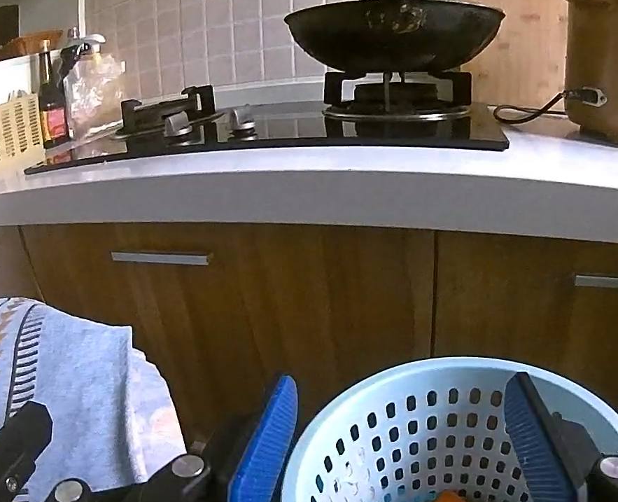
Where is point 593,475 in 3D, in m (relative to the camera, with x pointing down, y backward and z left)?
(0.042, -0.059, -0.051)

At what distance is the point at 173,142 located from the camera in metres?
0.524

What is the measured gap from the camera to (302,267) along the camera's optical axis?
16.66 inches

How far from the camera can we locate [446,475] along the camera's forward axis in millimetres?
406

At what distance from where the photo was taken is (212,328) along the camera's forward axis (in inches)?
19.74

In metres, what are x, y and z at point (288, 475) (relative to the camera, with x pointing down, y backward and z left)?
(0.159, -0.282, 0.022)

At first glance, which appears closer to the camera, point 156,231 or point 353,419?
point 353,419

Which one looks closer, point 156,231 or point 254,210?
point 254,210

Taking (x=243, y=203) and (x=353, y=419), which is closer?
(x=353, y=419)

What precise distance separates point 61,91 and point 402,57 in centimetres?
86.9

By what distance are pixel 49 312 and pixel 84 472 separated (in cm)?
21.9

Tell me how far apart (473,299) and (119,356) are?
1.065ft

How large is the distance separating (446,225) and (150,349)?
0.430m

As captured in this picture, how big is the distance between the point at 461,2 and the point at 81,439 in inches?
22.00

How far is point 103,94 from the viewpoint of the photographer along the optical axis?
0.987m

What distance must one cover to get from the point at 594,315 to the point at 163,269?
1.532 feet

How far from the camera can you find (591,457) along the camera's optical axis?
66mm

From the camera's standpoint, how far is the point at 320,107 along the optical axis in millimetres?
717

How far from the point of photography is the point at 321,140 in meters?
0.439

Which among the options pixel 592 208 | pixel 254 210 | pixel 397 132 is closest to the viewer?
pixel 592 208

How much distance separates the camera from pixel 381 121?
0.536m

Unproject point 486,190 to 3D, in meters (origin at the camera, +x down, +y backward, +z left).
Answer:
(-0.050, -0.319, -0.139)

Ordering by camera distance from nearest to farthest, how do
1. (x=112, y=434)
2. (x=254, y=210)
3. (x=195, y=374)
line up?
(x=112, y=434) → (x=254, y=210) → (x=195, y=374)
